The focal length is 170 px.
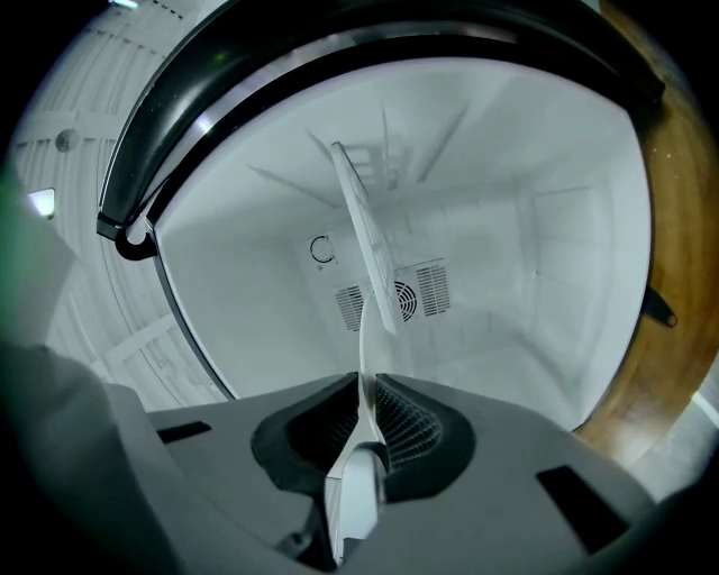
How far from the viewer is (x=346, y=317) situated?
1.077 feet

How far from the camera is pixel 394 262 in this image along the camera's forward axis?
0.930ft
